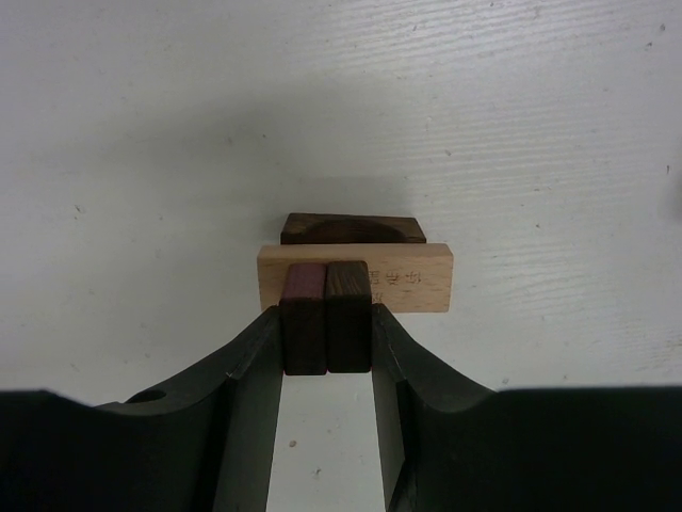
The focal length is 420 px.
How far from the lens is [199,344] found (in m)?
0.225

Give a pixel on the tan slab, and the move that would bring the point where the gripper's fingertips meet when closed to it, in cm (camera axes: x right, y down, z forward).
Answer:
(416, 280), offset (3.3, -1.1, 1.3)

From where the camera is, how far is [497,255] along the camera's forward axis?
20.5cm

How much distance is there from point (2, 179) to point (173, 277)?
3.42 inches

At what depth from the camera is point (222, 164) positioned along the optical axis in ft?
0.619

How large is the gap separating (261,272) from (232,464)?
9.1 centimetres

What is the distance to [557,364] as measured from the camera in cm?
22.9

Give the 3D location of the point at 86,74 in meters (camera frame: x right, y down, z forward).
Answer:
(-0.107, -0.077, 0.174)

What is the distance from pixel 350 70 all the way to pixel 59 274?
17.3 centimetres

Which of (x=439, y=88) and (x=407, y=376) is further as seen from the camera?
(x=439, y=88)

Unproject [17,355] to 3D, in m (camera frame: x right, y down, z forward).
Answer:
(-0.179, 0.053, 0.229)

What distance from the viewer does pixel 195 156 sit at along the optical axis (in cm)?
18.7

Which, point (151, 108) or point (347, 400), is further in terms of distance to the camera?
point (347, 400)

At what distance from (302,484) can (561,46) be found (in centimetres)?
27.4

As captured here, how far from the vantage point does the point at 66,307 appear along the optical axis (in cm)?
21.7

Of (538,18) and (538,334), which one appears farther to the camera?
(538,334)

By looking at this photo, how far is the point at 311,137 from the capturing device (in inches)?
7.24

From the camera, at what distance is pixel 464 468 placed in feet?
0.157
